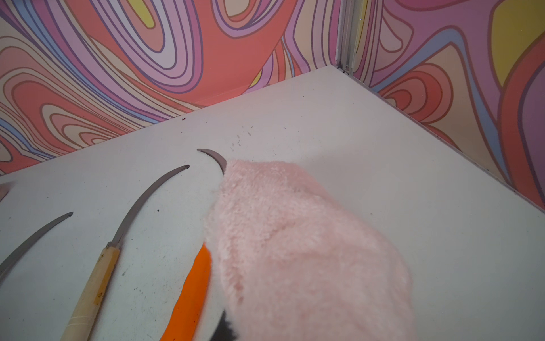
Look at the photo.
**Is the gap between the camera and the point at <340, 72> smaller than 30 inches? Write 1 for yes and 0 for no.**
1

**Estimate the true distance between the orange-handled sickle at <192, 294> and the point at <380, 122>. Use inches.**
15.5

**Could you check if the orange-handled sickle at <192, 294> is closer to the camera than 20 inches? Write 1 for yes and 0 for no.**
1

